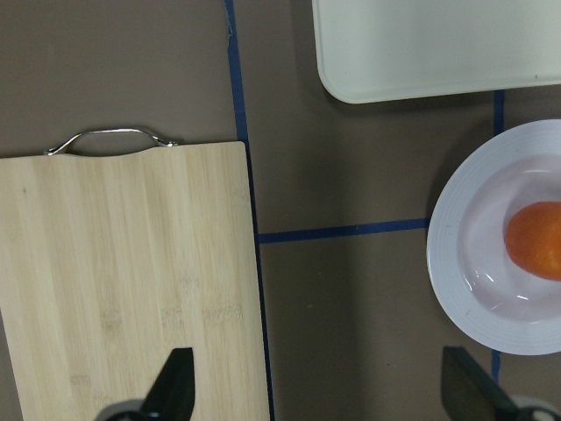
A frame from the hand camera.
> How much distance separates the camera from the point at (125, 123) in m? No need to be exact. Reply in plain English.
I'd say 0.36m.
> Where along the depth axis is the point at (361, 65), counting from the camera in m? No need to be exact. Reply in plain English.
It's roughly 0.36m from the lens.
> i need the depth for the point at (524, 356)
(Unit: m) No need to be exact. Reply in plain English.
0.43m, roughly.
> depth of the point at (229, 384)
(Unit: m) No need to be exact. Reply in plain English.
The depth is 0.40m.
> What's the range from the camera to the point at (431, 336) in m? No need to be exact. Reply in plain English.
0.42m, roughly.
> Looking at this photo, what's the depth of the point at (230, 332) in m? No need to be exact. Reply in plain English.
That's 0.39m.
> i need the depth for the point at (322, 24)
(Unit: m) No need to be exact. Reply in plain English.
Looks like 0.35m.
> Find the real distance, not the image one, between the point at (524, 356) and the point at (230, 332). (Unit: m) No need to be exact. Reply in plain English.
About 0.31m apart.
